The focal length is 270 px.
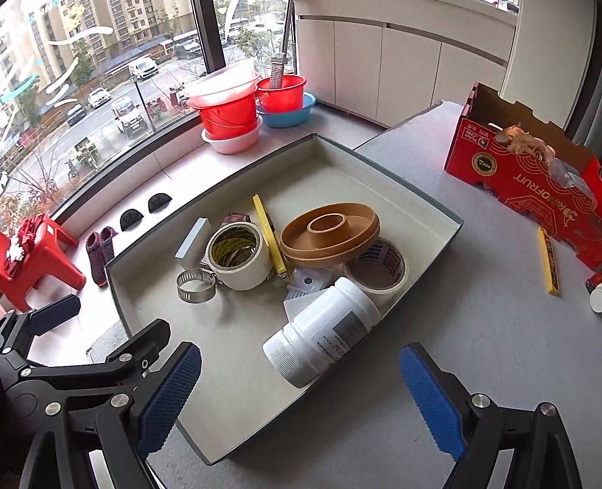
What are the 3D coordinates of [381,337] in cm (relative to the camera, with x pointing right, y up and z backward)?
(6.3, -7.2, -19.4)

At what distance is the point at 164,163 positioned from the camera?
1282 millimetres

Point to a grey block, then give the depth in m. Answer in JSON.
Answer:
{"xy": [193, 243], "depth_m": 0.229}

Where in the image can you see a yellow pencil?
(548, 260)

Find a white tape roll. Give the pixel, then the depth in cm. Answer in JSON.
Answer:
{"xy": [237, 252], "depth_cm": 21.6}

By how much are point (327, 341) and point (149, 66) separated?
154.2cm

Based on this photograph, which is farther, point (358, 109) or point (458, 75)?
point (358, 109)

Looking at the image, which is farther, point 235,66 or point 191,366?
point 235,66

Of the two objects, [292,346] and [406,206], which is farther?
[406,206]

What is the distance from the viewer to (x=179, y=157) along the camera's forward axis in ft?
4.374

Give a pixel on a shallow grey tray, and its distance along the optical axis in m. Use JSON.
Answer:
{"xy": [427, 217], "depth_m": 0.247}

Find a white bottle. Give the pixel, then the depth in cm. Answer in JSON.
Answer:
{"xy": [323, 334], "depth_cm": 14.3}

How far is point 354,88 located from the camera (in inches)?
48.67

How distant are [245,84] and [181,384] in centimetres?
124.4

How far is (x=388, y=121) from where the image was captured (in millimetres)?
1234

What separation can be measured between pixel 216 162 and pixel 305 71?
0.795 m

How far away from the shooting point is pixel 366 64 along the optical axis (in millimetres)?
1075

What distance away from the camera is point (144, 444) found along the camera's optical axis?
2.05 inches

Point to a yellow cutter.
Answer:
(269, 234)

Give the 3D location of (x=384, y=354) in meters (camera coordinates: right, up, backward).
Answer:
(0.065, -0.083, -0.186)

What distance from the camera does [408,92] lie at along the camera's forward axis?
102.5 centimetres

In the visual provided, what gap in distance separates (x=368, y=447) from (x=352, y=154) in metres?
0.280

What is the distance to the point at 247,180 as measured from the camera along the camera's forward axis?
28.3cm
